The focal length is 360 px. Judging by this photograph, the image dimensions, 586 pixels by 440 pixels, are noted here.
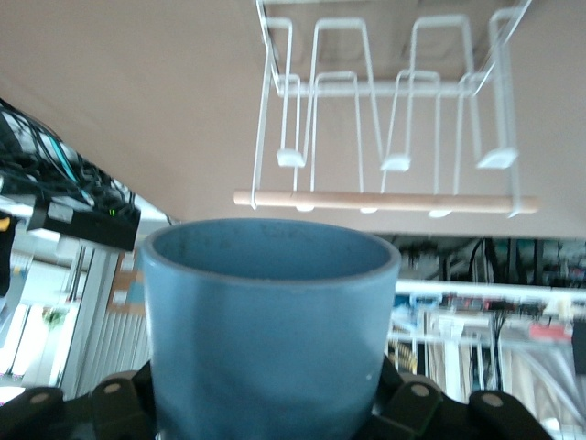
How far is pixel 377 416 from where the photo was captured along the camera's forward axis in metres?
0.09

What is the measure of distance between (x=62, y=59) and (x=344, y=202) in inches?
14.84

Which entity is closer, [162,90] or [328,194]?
[328,194]

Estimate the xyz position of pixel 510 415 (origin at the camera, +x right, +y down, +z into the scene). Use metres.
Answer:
(0.058, 0.052, 0.095)

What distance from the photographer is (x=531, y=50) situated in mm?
353

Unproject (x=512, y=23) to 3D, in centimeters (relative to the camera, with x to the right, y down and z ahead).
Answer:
(19.1, -17.7, 31.1)

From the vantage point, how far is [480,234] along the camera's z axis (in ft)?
3.06

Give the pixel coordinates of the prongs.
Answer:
(396,164)

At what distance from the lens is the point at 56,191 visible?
0.73 meters

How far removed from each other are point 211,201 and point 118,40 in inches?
19.06

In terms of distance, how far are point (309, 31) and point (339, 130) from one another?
18.4 cm

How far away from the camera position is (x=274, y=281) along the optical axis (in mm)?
85

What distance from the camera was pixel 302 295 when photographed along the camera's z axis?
8.6 cm

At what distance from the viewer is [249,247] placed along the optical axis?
148 mm

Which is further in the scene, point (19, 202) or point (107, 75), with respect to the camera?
point (19, 202)

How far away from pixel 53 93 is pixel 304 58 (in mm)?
351

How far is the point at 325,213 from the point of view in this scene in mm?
863

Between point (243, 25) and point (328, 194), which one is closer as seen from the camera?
point (328, 194)
